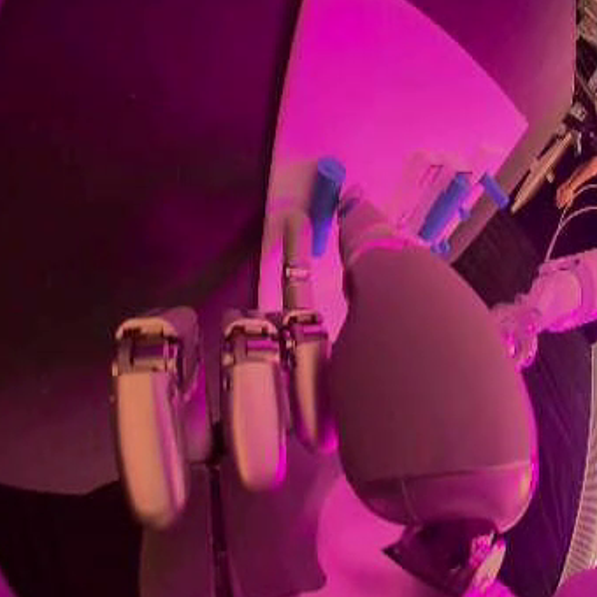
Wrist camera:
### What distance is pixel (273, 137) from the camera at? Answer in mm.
The camera is 93 mm from pixel (273, 137).

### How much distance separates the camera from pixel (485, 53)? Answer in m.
I'd say 0.091 m.

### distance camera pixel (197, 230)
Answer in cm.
11.1 cm, roughly.

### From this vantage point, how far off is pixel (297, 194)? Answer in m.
0.119 m or so.

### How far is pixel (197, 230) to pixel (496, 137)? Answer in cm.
I get 30.2 cm.

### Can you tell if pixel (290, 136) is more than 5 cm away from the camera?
Yes.

